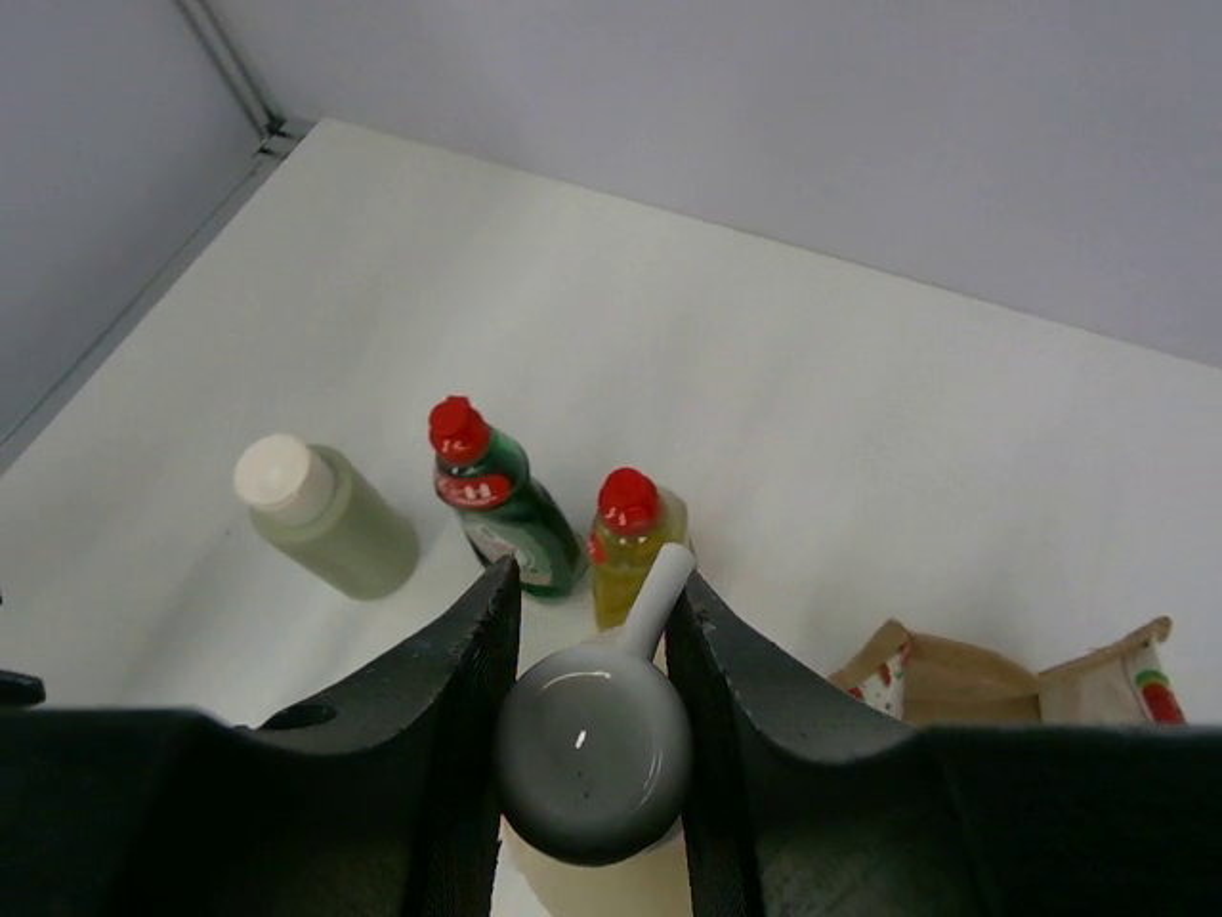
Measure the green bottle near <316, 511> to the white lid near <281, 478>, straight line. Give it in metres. Around 0.03 metres, point to point.
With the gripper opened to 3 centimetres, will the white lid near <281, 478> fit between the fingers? No
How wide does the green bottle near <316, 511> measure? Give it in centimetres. Roughly 7 centimetres.
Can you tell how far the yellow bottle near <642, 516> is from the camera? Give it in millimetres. 353 millimetres from the camera.
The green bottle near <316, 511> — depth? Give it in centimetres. 45 centimetres, roughly.
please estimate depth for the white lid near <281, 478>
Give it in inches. About 17 inches from the camera.
